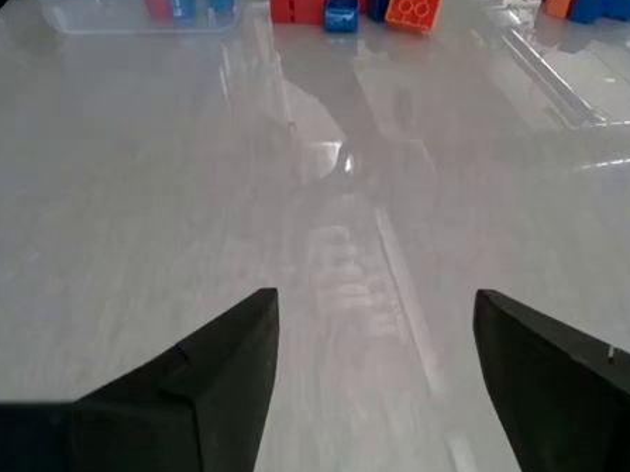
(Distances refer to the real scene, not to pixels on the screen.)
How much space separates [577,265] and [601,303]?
0.082 feet

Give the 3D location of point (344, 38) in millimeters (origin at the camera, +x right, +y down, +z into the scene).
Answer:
(29, -191, 440)

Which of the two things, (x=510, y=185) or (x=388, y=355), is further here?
(x=510, y=185)

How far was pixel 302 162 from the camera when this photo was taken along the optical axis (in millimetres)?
312

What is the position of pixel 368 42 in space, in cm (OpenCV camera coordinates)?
(5.1, -18.4, 43.3)

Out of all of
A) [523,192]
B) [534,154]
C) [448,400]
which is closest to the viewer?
[448,400]

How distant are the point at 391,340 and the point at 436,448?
5.2 cm

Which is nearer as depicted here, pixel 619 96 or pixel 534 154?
pixel 534 154

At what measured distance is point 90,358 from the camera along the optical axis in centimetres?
21.6

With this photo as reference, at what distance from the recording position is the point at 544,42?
1.415ft

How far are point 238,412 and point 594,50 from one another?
48.7cm

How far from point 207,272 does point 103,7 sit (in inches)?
13.39

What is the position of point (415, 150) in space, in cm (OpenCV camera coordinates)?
(7.0, -6.0, 31.9)

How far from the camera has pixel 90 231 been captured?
0.272 m

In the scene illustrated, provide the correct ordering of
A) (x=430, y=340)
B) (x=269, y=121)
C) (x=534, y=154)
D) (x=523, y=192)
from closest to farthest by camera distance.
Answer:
1. (x=430, y=340)
2. (x=523, y=192)
3. (x=534, y=154)
4. (x=269, y=121)

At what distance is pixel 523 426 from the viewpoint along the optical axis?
82 mm

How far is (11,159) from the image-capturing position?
322 millimetres

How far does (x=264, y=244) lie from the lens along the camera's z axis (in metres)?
0.262

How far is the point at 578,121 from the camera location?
0.340 meters

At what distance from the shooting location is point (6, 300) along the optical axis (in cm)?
23.9

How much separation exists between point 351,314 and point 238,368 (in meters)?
0.158

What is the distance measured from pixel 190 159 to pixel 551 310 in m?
0.241
